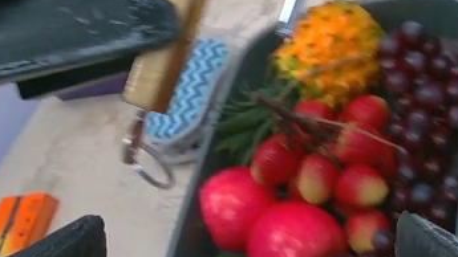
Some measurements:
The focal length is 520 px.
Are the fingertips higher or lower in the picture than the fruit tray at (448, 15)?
Lower
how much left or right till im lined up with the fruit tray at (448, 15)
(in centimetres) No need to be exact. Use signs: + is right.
18
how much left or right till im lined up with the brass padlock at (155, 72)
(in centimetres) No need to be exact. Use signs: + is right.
-3
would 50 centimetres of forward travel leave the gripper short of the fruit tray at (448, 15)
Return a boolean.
False
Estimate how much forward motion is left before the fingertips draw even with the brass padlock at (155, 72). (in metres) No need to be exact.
0.04
